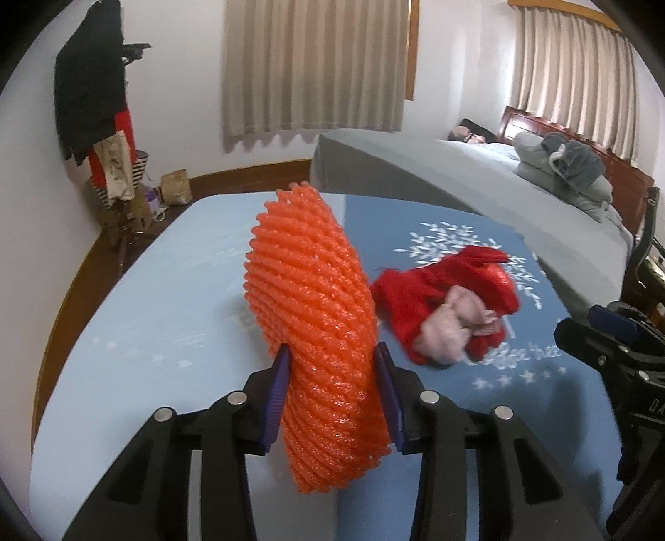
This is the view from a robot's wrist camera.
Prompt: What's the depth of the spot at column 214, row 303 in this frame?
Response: 0.217 metres

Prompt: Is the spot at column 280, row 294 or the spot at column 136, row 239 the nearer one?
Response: The spot at column 280, row 294

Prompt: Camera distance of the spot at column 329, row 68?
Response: 1.424 metres

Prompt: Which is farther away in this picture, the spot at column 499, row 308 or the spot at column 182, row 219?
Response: The spot at column 182, row 219

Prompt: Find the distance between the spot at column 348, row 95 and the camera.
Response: 1.611 metres

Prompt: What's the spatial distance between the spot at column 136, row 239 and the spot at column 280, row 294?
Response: 1.461 metres

